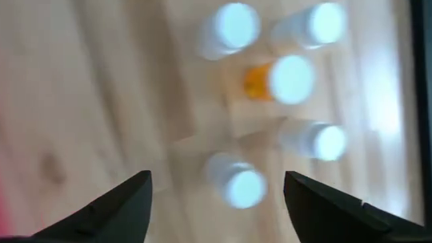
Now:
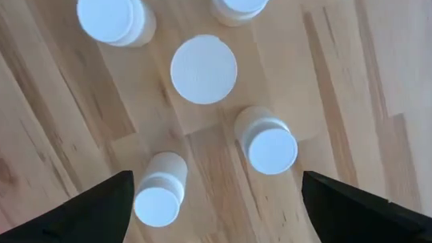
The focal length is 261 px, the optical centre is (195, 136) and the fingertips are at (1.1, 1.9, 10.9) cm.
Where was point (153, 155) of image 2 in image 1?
[210, 155]
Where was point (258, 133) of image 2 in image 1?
[320, 130]
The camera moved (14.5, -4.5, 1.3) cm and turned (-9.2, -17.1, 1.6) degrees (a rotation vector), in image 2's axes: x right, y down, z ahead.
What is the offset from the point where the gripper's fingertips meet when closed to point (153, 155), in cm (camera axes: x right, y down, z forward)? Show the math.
Match in image 1: (210, 155)
Lens distortion: small
Corrected for the turn = (210, 155) rotated by (9.2, 17.1, -1.6) degrees = (292, 111)
Shift in x = 292 - 153 = 139 px
Pixels from centre = 292 - 195 = 97 px
Depth = (focal length * move right - pixels from centre * move ahead) / shift = (261 * 14.5 - 97 * 1.3) / 139 = (3784.5 - 126.1) / 139 = 3658.4 / 139 = 26.3 cm
Right of the camera = (x - centre x) * depth / focal length = (153 - 195) * 26.3 / 261 = -4.2 cm
Down from the camera = (y - centre y) * depth / focal length = (155 - 136) * 26.3 / 261 = 1.9 cm
Offset = (right, down, depth) - fingertips = (-4.2, 1.9, 26.3) - (1.1, 1.9, 10.9) = (-5.3, 0.0, 15.4) cm
Between the fingers? no
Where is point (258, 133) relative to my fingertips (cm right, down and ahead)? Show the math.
Match in image 1: (320, 130)
Lens distortion: small
Corrected for the turn = (320, 130) rotated by (9.2, 17.1, -1.6) degrees = (439, 75)
Shift in x = 439 - 258 = 181 px
Pixels from centre = 439 - 195 = 244 px
Depth = (focal length * move right - pixels from centre * move ahead) / shift = (261 * 14.5 - 244 * 1.3) / 181 = (3784.5 - 317.2) / 181 = 3467.3 / 181 = 19.2 cm
Right of the camera = (x - centre x) * depth / focal length = (258 - 195) * 19.2 / 261 = 4.6 cm
Down from the camera = (y - centre y) * depth / focal length = (133 - 136) * 19.2 / 261 = -0.2 cm
Offset = (right, down, depth) - fingertips = (4.6, -0.2, 19.2) - (1.1, 1.9, 10.9) = (3.5, -2.1, 8.3) cm
Between the fingers? no
